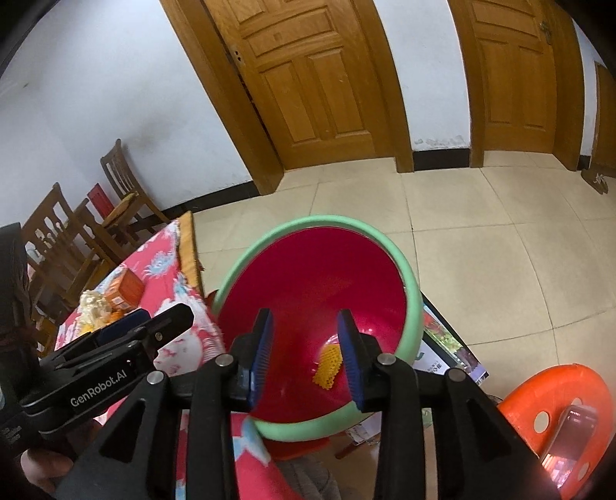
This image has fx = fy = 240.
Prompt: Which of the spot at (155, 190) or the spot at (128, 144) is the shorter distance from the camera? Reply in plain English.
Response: I'd say the spot at (128, 144).

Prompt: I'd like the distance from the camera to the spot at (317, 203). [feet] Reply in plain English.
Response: About 4.2 feet.

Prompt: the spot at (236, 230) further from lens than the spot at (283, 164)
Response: no

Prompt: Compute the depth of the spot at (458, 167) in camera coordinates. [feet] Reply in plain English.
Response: Roughly 3.5 feet from the viewpoint.

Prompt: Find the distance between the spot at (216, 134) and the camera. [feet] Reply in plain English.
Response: Maybe 4.1 feet.

